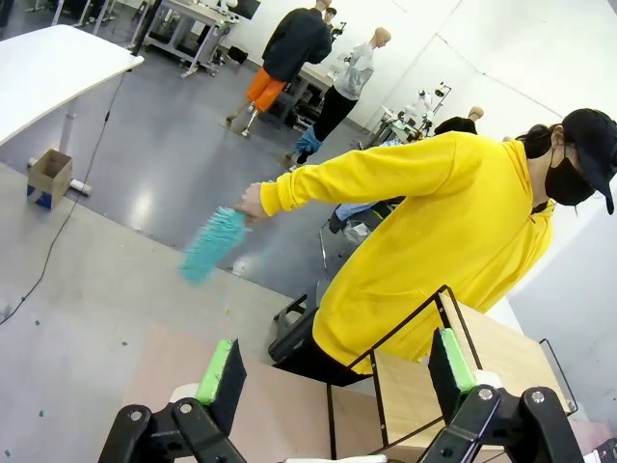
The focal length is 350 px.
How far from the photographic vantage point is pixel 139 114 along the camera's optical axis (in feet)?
8.67

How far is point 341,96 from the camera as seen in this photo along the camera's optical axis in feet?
10.13

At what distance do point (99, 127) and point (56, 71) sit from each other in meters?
1.53

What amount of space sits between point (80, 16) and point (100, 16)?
0.83m

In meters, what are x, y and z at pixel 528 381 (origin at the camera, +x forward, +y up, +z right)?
(0.543, -0.251, 0.405)

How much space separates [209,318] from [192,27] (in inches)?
174.02

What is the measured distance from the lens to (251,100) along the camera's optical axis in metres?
3.42

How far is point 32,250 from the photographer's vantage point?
1291 millimetres

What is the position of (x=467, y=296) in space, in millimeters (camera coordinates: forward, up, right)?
(742, -108, 347)

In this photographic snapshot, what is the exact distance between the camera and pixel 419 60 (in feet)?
15.55

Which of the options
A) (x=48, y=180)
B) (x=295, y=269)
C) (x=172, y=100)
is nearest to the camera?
(x=48, y=180)

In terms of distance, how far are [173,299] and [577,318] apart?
9.346 ft

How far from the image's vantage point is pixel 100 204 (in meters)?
1.77

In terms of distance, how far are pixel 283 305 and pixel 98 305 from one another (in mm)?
1083

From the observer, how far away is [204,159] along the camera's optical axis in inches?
107.95

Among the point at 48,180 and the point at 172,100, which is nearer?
the point at 48,180

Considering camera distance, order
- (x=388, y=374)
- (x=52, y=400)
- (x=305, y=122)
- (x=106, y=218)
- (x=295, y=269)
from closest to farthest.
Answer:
(x=388, y=374) → (x=52, y=400) → (x=106, y=218) → (x=295, y=269) → (x=305, y=122)

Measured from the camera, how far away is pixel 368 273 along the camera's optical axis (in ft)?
2.58

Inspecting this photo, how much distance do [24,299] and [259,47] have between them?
18.291 ft

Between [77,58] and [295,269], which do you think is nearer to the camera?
[77,58]

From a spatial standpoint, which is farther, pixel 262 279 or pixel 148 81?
pixel 148 81

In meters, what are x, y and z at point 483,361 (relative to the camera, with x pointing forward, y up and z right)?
(0.486, -0.176, 0.264)

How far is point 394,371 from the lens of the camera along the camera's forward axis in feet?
2.10
